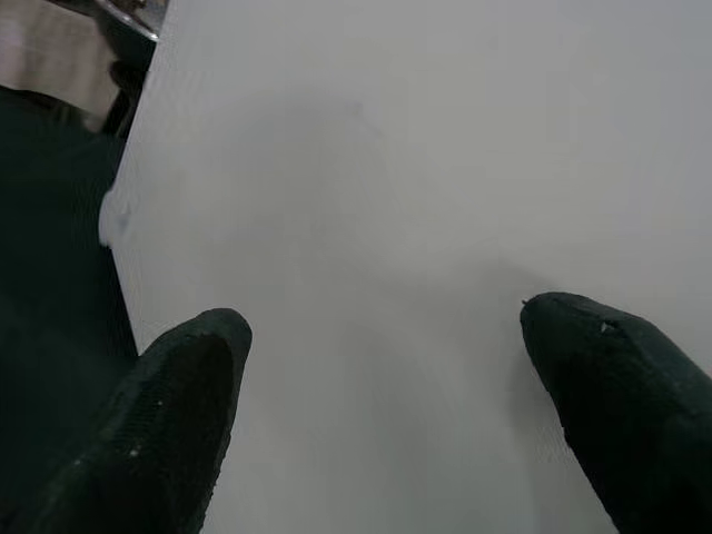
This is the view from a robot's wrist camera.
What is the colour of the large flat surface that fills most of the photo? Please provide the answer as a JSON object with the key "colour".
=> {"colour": "white"}
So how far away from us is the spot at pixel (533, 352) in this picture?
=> 0.095 m
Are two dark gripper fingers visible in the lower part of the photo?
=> Yes, two dark gripper fingers are visible in the lower part of the photo.
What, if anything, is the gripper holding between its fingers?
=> The gripper is not holding anything between its fingers.
